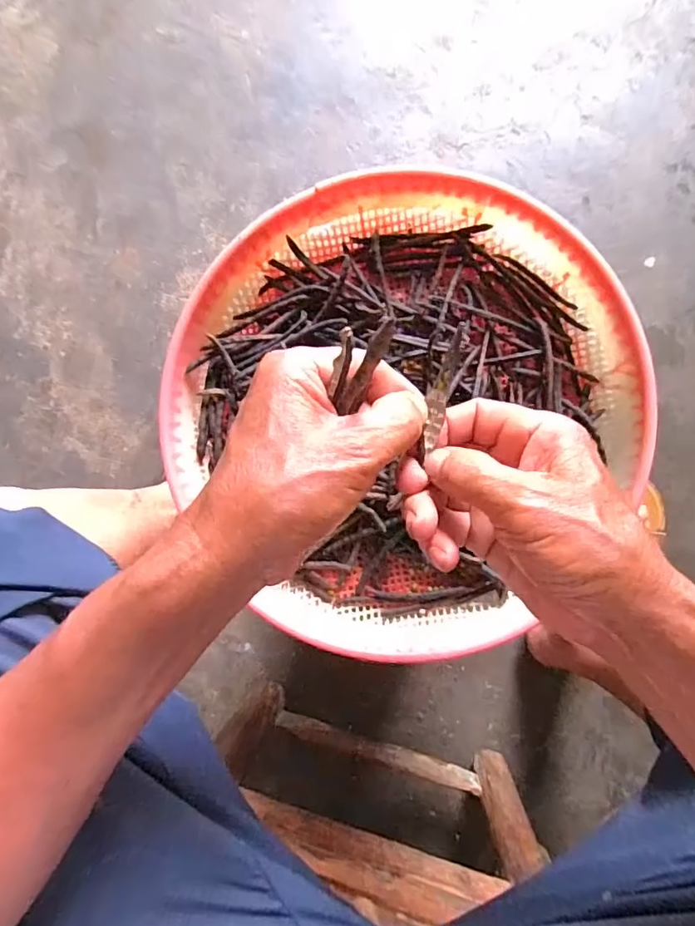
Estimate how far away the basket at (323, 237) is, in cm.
37.8
